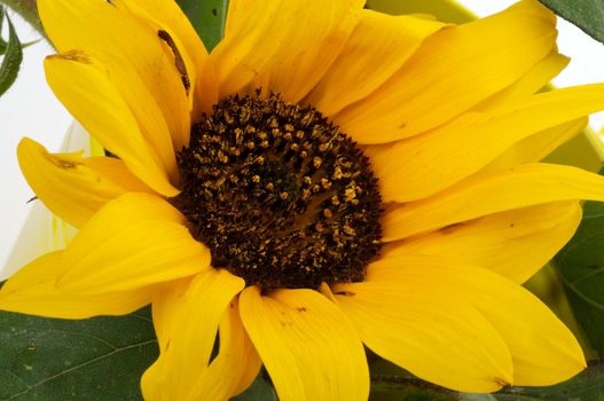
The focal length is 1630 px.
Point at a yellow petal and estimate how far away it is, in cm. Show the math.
Pixel: (502, 311)
Endpoints: (397, 258), (582, 368)
Apparent size = sqrt((582 - 397)^2 + (368 - 258)^2) = 215 px
True size ≈ 4.9 cm
Distance from the camera = focal length * true size / apparent size = 1630 * 4.9 / 215 = 37.1 cm
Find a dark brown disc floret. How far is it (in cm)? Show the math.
Pixel: (279, 194)
Endpoints: (194, 127), (368, 262)
Apparent size = sqrt((368 - 194)^2 + (262 - 127)^2) = 220 px
True size ≈ 5.6 cm
Distance from the camera = focal length * true size / apparent size = 1630 * 5.6 / 220 = 41.5 cm
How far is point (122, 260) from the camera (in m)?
0.335
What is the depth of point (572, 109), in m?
0.393
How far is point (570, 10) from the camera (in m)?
0.395
